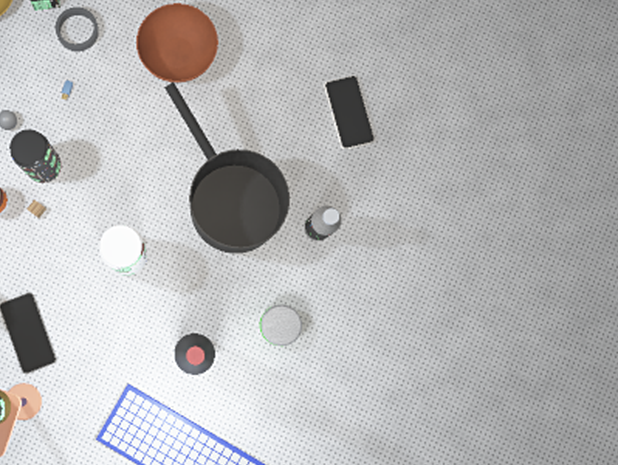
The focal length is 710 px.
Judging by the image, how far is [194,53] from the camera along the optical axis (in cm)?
154.2

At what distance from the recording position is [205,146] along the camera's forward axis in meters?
1.400

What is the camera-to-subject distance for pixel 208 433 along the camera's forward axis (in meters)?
1.422

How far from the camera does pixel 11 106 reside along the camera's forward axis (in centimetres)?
146.0

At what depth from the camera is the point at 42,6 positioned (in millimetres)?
1490

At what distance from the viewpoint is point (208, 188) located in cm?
150.5

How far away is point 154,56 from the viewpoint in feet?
4.990

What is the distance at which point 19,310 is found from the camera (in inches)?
54.87
